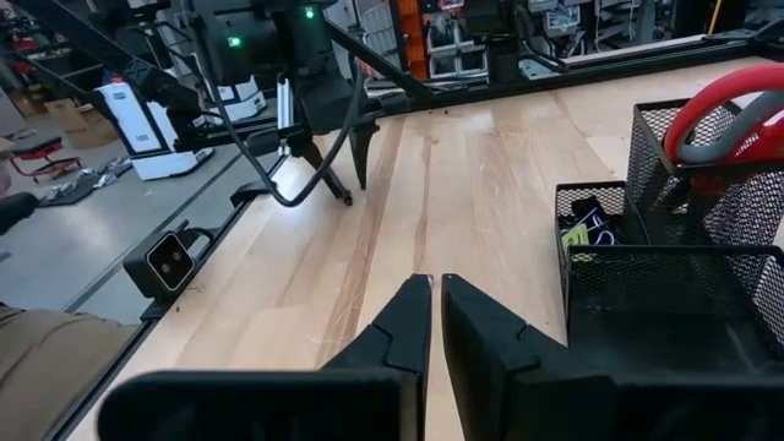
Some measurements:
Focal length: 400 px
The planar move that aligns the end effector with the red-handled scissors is 13 cm to the right and 5 cm up.
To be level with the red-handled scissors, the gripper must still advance 7 cm.
